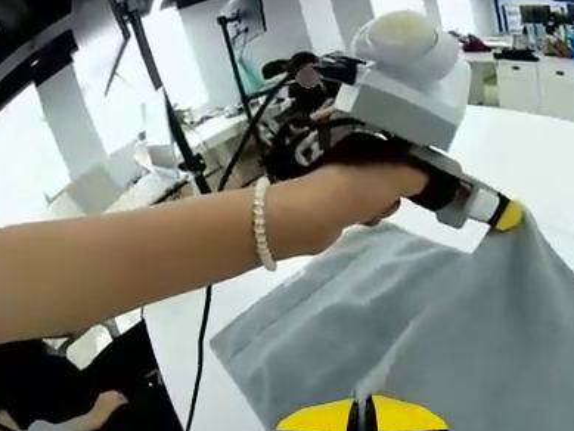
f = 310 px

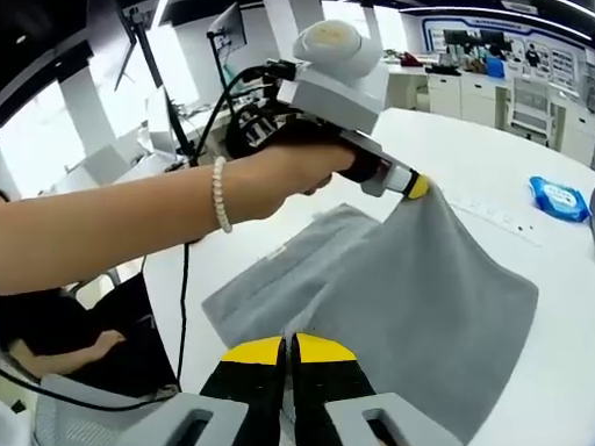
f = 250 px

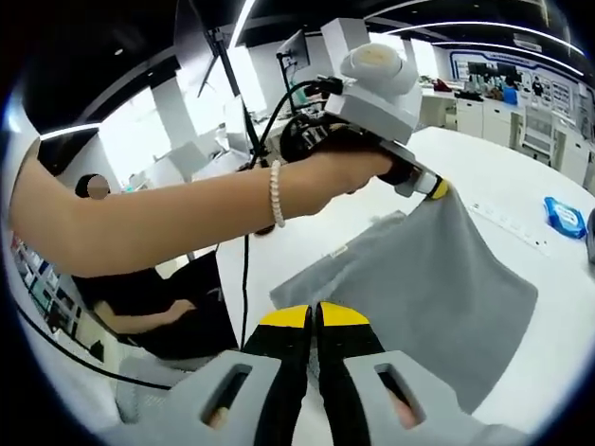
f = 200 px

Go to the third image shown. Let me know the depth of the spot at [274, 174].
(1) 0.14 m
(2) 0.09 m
1
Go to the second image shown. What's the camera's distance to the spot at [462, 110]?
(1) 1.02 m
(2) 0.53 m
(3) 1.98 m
3
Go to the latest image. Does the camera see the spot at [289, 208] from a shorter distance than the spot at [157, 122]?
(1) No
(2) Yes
2
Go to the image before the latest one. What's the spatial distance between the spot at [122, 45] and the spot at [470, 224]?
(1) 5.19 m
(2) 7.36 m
1
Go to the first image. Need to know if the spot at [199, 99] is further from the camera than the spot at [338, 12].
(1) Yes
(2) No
1
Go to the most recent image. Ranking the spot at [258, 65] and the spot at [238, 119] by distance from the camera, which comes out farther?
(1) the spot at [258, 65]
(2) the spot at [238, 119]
1
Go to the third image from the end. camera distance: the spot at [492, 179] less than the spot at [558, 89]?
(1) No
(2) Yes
2
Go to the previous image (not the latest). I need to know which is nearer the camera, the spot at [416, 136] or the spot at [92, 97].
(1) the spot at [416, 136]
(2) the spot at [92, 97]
1
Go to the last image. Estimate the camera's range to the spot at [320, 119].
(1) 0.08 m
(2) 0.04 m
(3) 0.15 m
3
